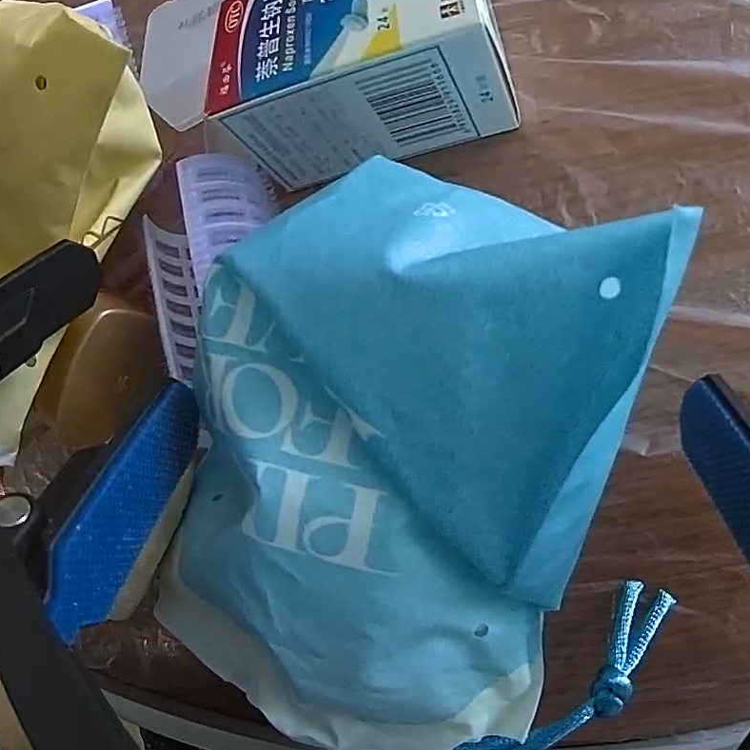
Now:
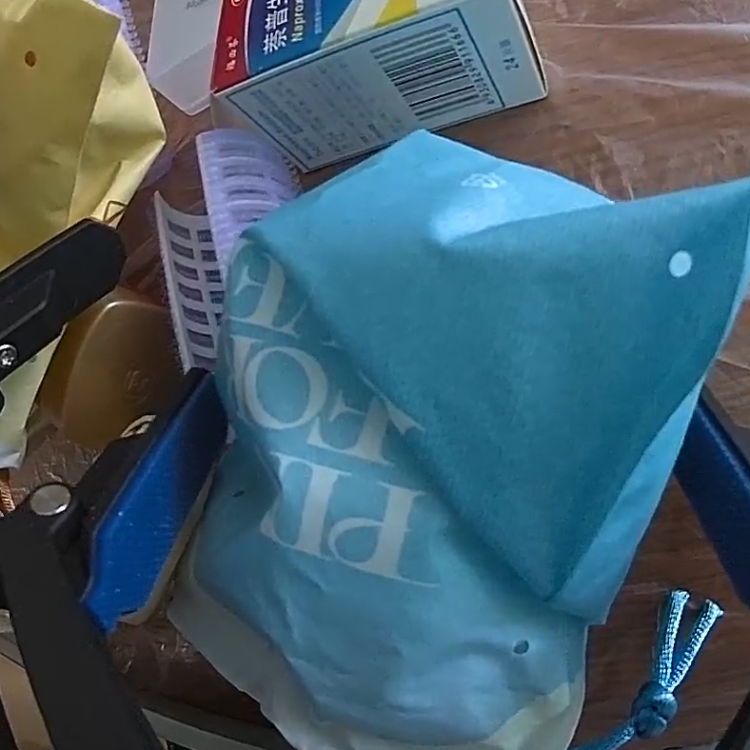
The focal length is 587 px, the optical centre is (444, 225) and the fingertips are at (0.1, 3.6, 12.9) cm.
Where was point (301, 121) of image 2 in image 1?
[288, 144]
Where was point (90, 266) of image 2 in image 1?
[68, 285]
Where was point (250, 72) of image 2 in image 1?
[243, 98]
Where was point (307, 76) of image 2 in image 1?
[296, 104]
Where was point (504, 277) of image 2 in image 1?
[451, 300]
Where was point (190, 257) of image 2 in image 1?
[178, 274]
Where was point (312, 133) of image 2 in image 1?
[299, 155]
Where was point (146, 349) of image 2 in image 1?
[136, 356]
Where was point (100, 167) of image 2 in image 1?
[99, 183]
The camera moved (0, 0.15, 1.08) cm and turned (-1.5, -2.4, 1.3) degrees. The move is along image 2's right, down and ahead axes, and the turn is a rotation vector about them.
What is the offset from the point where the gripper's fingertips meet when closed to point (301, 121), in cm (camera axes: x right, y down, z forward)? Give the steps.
In image 1: (288, 144)
Lens distortion: too large to triangulate
Depth ≈ 14.9 cm
Right of the camera ≈ -3.8 cm
Down from the camera ≈ -2.7 cm
Offset = (right, down, depth) - fingertips = (-3.8, -2.7, 14.9) - (0.1, 3.6, 12.9) = (-3.9, -6.3, 2.0) cm
Between the fingers? no
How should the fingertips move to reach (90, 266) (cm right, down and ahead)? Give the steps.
In image 1: (68, 285)
Lens distortion: too large to triangulate
Depth ≈ 11.1 cm
Right of the camera ≈ -7.7 cm
Down from the camera ≈ 0.9 cm
Offset = (right, down, depth) - fingertips = (-7.7, 0.9, 11.1) - (0.1, 3.6, 12.9) = (-7.8, -2.7, -1.8) cm
Between the fingers? no
